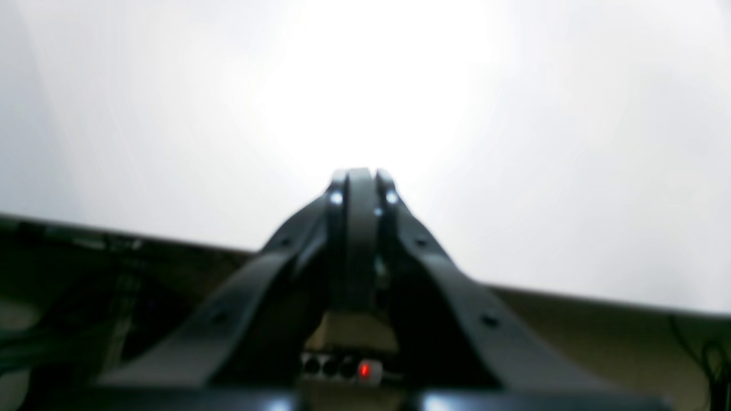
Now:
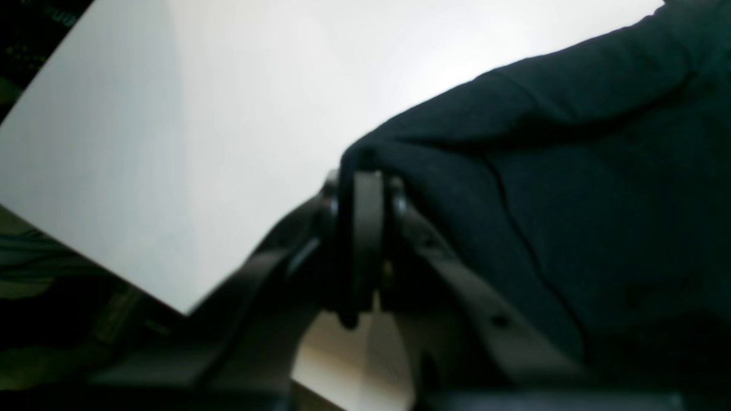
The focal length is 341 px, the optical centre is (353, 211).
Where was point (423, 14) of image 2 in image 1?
out of view
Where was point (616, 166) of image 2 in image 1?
out of view
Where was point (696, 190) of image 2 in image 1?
out of view
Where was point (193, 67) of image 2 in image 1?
[37, 26]
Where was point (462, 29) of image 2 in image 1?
out of view
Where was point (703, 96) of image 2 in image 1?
out of view
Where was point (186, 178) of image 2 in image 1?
[49, 106]
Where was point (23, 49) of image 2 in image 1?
out of view
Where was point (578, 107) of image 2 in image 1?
out of view
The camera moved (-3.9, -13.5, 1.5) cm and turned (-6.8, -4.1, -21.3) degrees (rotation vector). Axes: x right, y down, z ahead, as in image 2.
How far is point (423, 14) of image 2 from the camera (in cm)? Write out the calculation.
Match in image 1: out of view, so can't triangulate
Estimated depth ≈ 22.0 cm
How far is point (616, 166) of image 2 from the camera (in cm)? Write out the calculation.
Match in image 1: out of view, so can't triangulate
Estimated depth ≈ 19.4 cm
